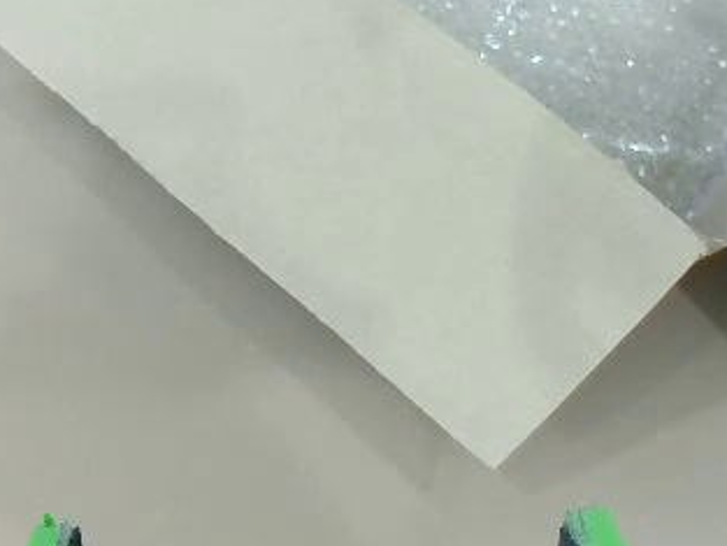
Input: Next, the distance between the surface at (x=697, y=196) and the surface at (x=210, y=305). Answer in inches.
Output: 9.5 in
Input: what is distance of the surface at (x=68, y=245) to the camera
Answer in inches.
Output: 15.9 in
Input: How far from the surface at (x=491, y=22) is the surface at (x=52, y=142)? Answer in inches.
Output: 9.2 in
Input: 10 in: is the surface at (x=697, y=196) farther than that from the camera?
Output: yes
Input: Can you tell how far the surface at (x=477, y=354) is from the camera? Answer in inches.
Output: 13.4 in
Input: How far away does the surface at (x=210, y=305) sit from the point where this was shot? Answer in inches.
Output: 15.7 in
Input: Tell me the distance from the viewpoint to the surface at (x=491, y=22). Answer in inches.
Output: 16.0 in
